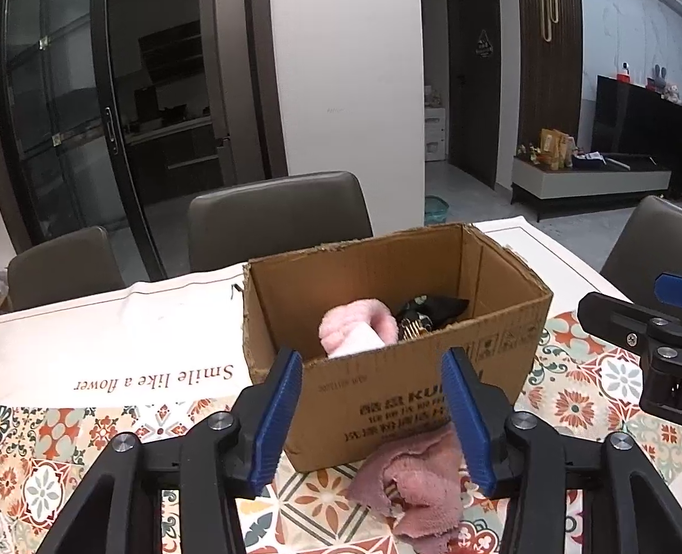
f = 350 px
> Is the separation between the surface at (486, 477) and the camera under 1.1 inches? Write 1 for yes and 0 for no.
0
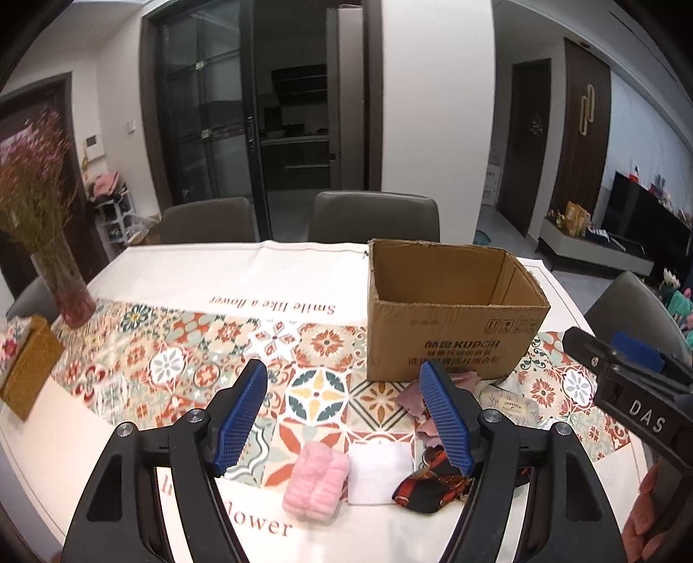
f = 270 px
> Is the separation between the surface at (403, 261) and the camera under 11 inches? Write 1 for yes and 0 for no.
0
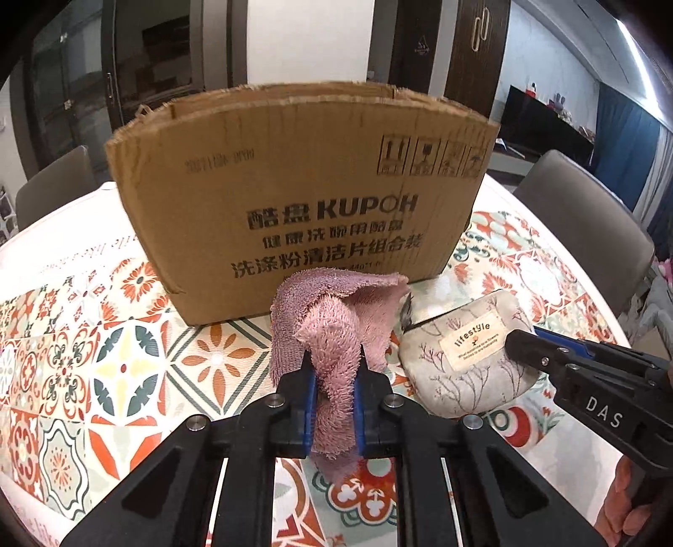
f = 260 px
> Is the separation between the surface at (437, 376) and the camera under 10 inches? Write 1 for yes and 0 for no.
1
